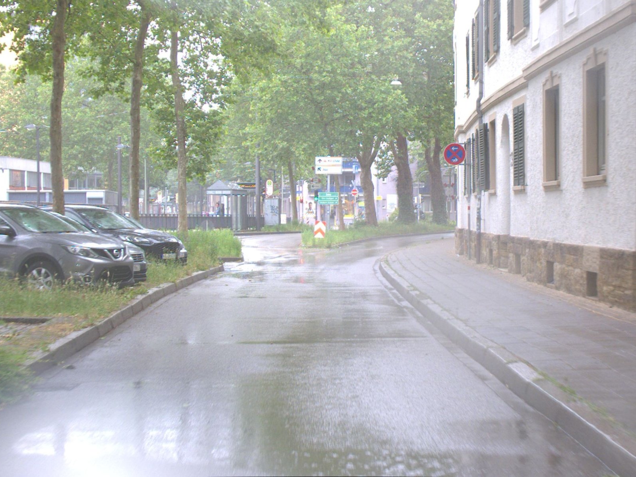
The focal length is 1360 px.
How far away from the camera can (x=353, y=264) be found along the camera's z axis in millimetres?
68853

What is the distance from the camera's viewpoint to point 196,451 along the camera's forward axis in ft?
30.7

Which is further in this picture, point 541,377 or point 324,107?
point 324,107

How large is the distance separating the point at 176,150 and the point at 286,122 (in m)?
26.2

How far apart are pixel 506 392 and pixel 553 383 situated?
0.69m

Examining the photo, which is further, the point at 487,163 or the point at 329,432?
the point at 487,163

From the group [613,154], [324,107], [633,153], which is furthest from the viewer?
[324,107]

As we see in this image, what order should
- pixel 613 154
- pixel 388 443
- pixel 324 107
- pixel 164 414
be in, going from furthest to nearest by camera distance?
pixel 324 107
pixel 613 154
pixel 164 414
pixel 388 443

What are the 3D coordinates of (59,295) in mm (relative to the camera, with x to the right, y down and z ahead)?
(-3778, 824, 19874)

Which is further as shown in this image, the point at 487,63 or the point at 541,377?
the point at 487,63

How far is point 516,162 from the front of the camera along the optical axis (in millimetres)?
28910

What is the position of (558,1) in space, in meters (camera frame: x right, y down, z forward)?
(3.89, -3.80, 21.98)

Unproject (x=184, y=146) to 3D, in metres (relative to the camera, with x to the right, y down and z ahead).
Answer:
(-4.70, -3.20, 47.80)

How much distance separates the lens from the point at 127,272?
2184 cm

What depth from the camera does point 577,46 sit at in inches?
815

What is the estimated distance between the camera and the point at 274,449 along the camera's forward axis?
30.6 feet

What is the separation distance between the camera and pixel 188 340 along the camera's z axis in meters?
16.7

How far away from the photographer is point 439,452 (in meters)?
9.06

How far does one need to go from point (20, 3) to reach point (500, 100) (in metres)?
10.7

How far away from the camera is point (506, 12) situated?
31.0 m

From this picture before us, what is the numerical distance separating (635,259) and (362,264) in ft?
169

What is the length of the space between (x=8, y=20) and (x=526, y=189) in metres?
11.8

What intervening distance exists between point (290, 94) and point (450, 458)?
6342 cm
